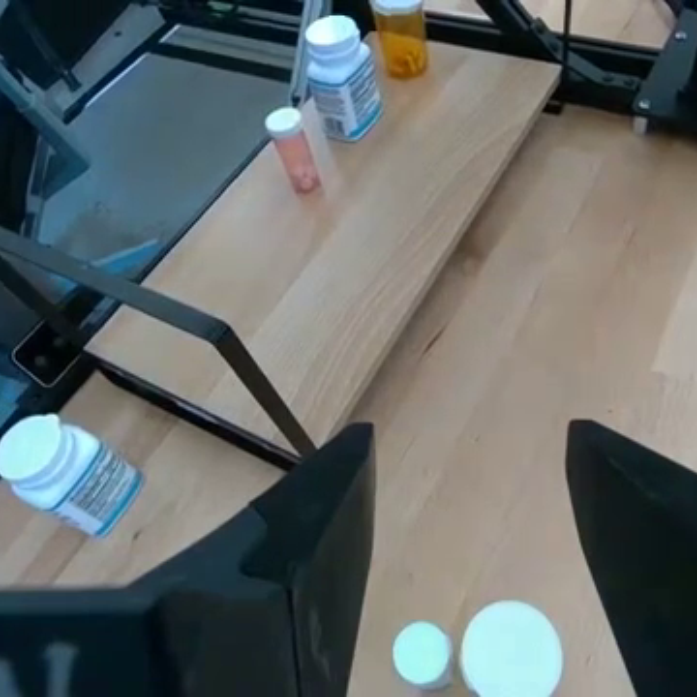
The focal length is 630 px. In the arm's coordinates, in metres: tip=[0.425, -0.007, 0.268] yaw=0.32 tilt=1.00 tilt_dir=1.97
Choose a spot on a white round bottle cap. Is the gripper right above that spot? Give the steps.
White round bottle cap: pixel (510, 645)
Going straight down, the gripper lands at: (499, 665)
Gap right in the picture ≈ 0.005 m
Gap up in the picture ≈ 0.008 m
Picture right, in the arm's axes = (cos(yaw), sin(yaw)) = (cos(0.32), sin(0.32)) = (0.949, 0.315)
Picture up, in the arm's axes = (-sin(yaw), cos(yaw)) = (-0.315, 0.949)
Move = gap right × picture right + gap up × picture up = 0.005 × (0.949, 0.315) + 0.008 × (-0.315, 0.949) = (0.002, 0.009) m
Goal = tip + move = (0.425, -0.007) + (0.002, 0.009) = (0.427, 0.002) m
Length of the move = √(0.002² + 0.009²) = 0.009 m
Lined up (within 0.02 m)? 0.009 < 0.02, so yes
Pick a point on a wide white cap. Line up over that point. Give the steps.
Wide white cap: pixel (28, 448)
Going straight down, the gripper lands at: (499, 665)
Gap right in the picture ≈ -0.258 m
Gap up in the picture ≈ 0.112 m
Picture right, in the arm's axes = (cos(yaw), sin(yaw)) = (cos(0.32), sin(0.32)) = (0.949, 0.315)
Picture up, in the arm's axes = (-sin(yaw), cos(yaw)) = (-0.315, 0.949)
Move = gap right × picture right + gap up × picture up = -0.258 × (0.949, 0.315) + 0.112 × (-0.315, 0.949) = (-0.280, 0.025) m
Goal = tip + move = (0.425, -0.007) + (-0.280, 0.025) = (0.145, 0.018) m
Length of the move = √((-0.280)² + 0.025²) = 0.281 m
Lined up to begin with (within 0.02 m)? 0.281 ≥ 0.02, so no
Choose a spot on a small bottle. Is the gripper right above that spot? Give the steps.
Small bottle: pixel (70, 477)
Going straight down, the gripper lands at: (499, 665)
Gap right in the picture ≈ -0.243 m
Gap up in the picture ≈ 0.104 m
Picture right, in the arm's axes = (cos(yaw), sin(yaw)) = (cos(0.32), sin(0.32)) = (0.949, 0.315)
Picture up, in the arm's axes = (-sin(yaw), cos(yaw)) = (-0.315, 0.949)
Move = gap right × picture right + gap up × picture up = -0.243 × (0.949, 0.315) + 0.104 × (-0.315, 0.949) = (-0.263, 0.022) m
Goal = tip + move = (0.425, -0.007) + (-0.263, 0.022) = (0.162, 0.015) m
Length of the move = √((-0.263)² + 0.022²) = 0.264 m
Lined up (within 0.02 m)? 0.264 ≥ 0.02, so no
